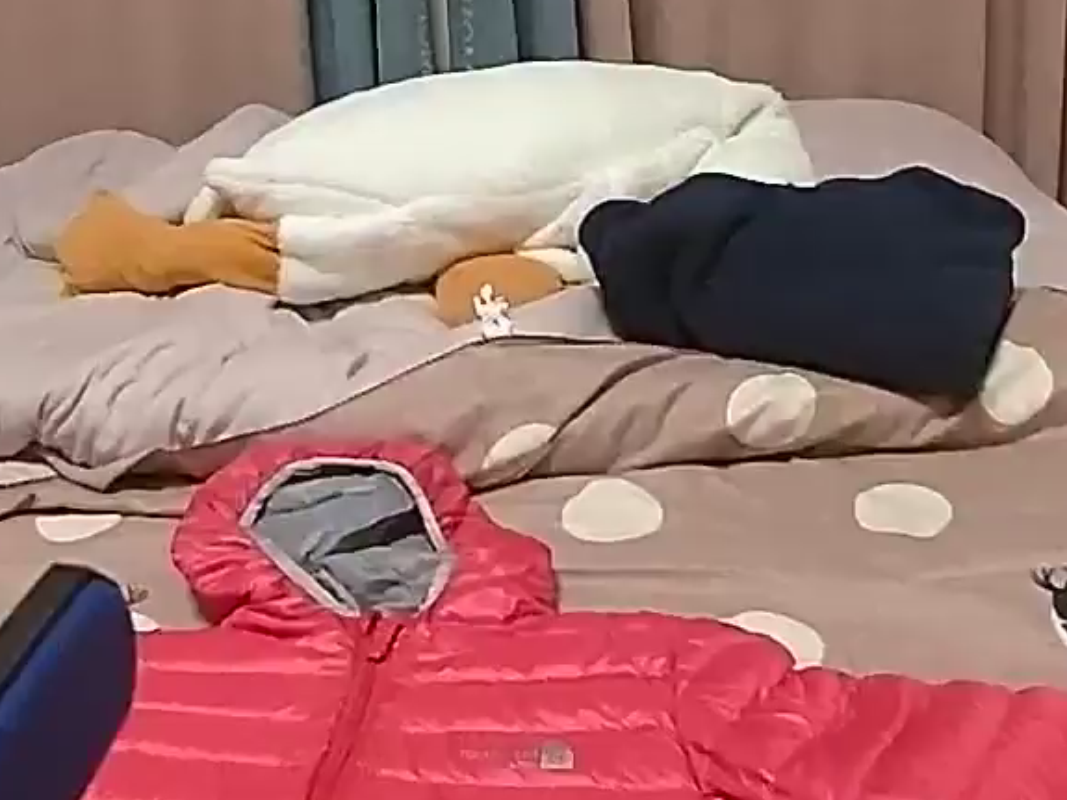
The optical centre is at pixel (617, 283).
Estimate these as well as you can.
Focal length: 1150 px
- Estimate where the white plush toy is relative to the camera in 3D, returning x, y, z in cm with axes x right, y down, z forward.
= (-11.3, -7.2, 99.2)
